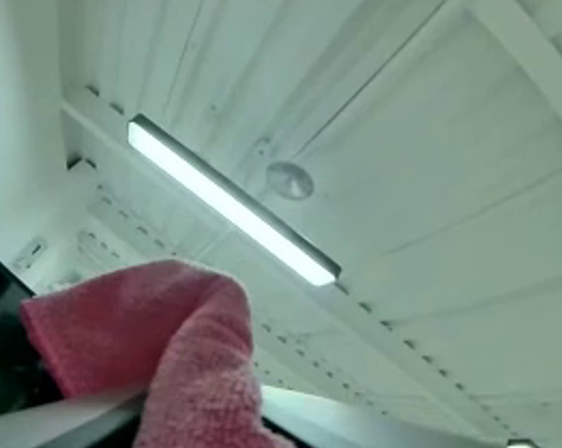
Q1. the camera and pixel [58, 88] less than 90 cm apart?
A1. nope

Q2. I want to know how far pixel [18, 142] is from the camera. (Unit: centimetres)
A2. Around 163.2 cm.

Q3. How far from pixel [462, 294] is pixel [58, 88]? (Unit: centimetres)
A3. I get 276.4 cm.

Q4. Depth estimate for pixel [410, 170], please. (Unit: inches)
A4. It's 55.3 in away.

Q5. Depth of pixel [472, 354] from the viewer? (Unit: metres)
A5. 2.146 m.

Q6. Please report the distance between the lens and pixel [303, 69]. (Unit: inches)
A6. The camera is 49.6 in from pixel [303, 69].

